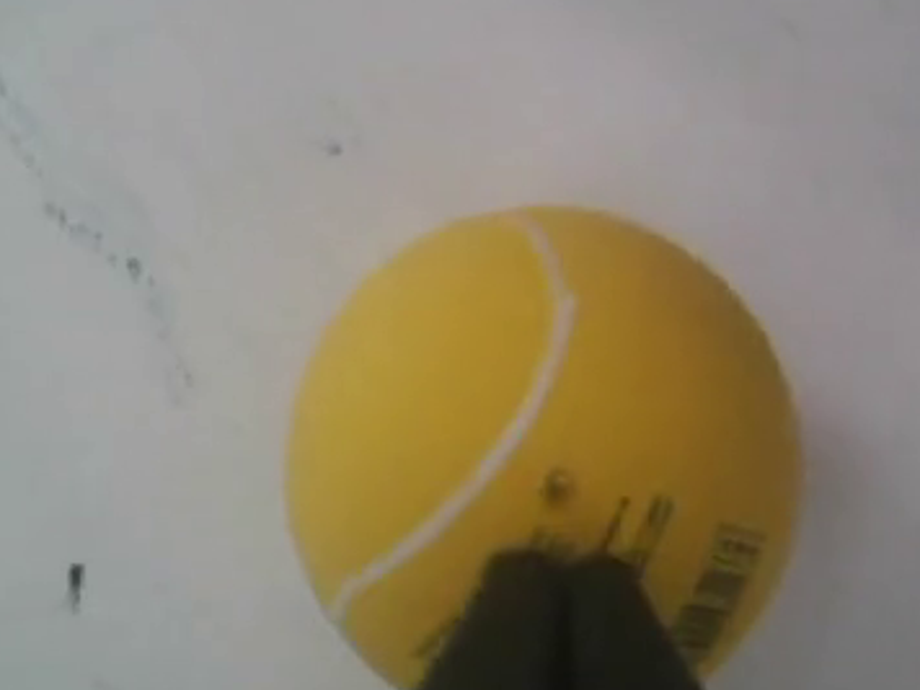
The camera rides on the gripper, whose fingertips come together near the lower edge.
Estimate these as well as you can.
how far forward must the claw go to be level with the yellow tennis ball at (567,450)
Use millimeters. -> ~8 millimeters
